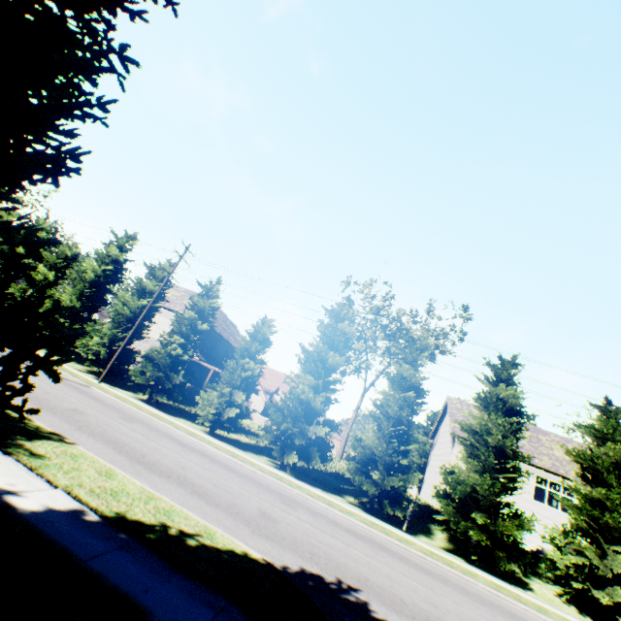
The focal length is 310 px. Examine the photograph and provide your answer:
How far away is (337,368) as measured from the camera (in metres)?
20.8

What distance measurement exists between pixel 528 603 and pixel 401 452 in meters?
7.66

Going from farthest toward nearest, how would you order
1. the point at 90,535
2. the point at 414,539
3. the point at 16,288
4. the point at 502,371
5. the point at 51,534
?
the point at 16,288 > the point at 502,371 > the point at 414,539 > the point at 90,535 > the point at 51,534

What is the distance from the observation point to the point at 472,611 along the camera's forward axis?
867 cm

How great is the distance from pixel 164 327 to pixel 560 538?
34.4 m

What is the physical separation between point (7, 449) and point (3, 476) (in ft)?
4.14

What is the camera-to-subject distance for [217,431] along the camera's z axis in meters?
23.4

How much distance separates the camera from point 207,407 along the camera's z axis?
21.0 m

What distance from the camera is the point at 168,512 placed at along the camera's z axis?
6.19 metres

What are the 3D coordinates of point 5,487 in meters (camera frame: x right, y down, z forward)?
(-4.56, 2.64, 4.64)

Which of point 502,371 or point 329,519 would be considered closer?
point 329,519

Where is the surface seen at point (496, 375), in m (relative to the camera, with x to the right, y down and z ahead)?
(11.63, 4.10, 19.44)

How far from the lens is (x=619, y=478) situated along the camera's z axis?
16.9 m

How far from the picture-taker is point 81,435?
29.4 ft

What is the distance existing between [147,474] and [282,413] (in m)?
13.1

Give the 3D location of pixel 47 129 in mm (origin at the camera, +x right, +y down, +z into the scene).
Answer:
(-2486, -1707, 2930)

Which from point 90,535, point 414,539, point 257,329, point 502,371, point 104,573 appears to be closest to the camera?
point 104,573

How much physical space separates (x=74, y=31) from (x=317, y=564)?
10384 mm

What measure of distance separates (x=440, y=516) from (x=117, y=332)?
1007 inches

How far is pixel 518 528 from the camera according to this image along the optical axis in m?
15.7

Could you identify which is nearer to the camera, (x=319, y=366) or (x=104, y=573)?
(x=104, y=573)

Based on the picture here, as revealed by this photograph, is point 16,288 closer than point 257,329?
No

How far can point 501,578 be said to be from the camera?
1551 centimetres
